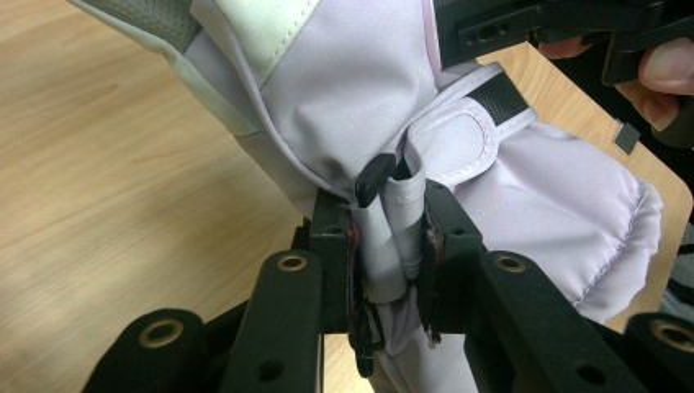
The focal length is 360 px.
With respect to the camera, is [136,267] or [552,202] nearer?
[552,202]

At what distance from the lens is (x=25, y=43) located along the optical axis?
0.237 meters

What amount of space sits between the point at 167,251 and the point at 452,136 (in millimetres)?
180

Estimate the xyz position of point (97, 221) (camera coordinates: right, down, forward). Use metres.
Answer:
(-0.144, 0.014, 0.204)

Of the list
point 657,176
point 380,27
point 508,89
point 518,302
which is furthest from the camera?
point 657,176

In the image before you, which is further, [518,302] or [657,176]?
[657,176]

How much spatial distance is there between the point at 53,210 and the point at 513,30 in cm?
24.5

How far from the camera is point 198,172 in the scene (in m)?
0.234

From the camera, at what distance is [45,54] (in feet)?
0.779

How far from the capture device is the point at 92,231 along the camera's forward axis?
0.201m

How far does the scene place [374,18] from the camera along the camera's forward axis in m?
0.090

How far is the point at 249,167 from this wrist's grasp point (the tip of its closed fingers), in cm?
15.6

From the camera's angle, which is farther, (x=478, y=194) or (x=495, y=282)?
(x=478, y=194)

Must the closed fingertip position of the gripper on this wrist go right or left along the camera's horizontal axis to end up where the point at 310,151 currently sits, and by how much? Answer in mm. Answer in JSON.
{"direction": "left", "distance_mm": 18}

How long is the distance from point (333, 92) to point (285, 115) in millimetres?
12

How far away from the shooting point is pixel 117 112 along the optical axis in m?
0.235

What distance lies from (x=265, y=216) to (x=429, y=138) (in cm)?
16.0

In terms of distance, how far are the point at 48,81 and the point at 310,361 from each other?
0.280 m

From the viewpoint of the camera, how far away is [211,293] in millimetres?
206

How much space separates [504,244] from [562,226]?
23mm

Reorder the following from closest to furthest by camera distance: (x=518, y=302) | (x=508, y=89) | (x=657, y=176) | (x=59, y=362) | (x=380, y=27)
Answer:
1. (x=518, y=302)
2. (x=380, y=27)
3. (x=508, y=89)
4. (x=59, y=362)
5. (x=657, y=176)

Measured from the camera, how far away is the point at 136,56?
0.843 feet

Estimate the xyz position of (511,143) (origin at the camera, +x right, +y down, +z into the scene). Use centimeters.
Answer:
(5.1, -1.7, 11.1)

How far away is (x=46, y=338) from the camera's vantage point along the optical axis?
0.176m

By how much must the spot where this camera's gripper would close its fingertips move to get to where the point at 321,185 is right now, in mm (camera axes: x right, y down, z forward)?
(-16, -10, -23)

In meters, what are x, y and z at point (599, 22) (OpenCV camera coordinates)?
(0.070, -0.048, 0.097)

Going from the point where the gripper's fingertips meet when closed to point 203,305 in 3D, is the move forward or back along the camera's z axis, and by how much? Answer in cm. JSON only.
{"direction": "forward", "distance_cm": 8.8}
